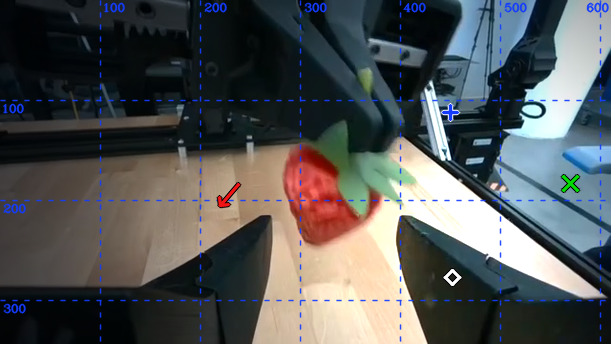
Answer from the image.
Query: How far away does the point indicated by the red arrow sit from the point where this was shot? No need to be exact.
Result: About 15 inches from the camera.
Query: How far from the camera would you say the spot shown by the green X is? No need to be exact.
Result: I'd estimate 82 inches.
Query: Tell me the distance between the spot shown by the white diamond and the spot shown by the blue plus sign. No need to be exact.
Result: Somewhere around 27 inches.
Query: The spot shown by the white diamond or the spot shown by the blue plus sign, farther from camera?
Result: I think the spot shown by the blue plus sign.
